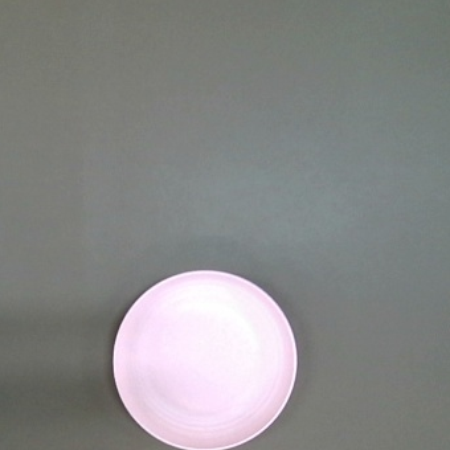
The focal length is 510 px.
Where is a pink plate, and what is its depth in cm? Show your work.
Location: (207, 344)
Endpoints: (114, 361), (295, 361)
Span in pixels = 295 - 114 = 181 px
Physical span ≈ 19.7 cm
Distance from the camera = focal length * physical span / span in pixels = 510 * 19.7 / 181 = 55.5 cm
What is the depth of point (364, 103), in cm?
55.1
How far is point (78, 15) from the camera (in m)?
0.55
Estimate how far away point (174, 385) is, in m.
0.57
